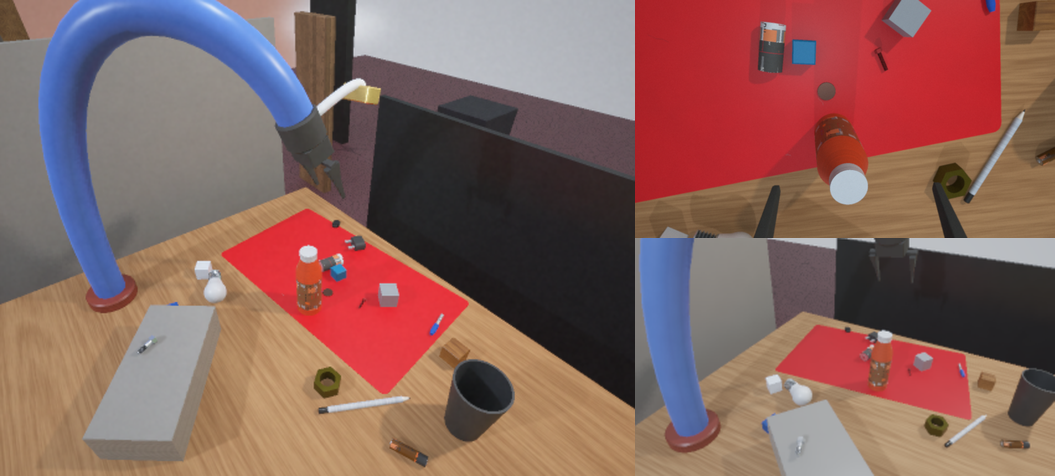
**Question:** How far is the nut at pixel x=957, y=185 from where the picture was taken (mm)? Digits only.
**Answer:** 411

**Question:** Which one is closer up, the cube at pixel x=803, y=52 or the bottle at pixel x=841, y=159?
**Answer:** bottle

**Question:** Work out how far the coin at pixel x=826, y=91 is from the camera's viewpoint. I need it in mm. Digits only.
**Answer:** 363

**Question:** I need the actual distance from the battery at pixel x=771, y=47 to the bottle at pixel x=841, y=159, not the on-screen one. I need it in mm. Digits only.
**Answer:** 142

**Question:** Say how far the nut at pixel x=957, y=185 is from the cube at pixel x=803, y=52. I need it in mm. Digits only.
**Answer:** 262

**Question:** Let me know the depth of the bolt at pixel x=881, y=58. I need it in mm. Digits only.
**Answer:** 356

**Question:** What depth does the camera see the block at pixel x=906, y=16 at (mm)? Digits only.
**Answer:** 321

